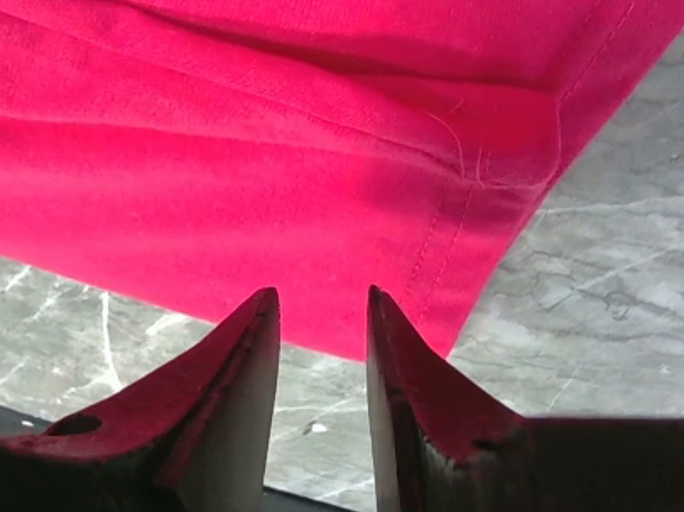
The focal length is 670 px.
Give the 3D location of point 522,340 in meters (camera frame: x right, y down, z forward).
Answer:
(0.059, 0.027, 0.218)

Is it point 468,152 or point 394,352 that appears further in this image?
point 468,152

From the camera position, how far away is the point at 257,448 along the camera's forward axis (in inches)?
4.76

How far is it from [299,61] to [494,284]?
0.093m

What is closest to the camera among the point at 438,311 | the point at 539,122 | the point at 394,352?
the point at 394,352

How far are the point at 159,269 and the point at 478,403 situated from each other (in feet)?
0.483

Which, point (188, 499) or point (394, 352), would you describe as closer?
point (188, 499)

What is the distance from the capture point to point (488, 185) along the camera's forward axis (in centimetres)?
15.0

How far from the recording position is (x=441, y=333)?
204mm

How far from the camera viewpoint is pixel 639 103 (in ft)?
0.485

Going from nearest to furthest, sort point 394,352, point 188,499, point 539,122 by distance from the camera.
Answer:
point 188,499 < point 394,352 < point 539,122

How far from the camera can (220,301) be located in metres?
0.218

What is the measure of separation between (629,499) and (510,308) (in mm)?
179

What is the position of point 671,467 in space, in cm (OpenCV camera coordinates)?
(1.6, 1.0, 3.3)

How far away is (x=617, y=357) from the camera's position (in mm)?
217

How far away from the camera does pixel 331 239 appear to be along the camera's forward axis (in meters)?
0.189

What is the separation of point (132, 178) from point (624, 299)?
0.147 m

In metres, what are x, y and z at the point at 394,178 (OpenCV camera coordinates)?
(0.013, -0.020, 0.171)

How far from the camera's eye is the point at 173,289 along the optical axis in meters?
0.218

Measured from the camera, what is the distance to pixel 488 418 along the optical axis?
0.257ft

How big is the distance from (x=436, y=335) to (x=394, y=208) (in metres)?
0.048

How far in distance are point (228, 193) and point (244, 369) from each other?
0.090m
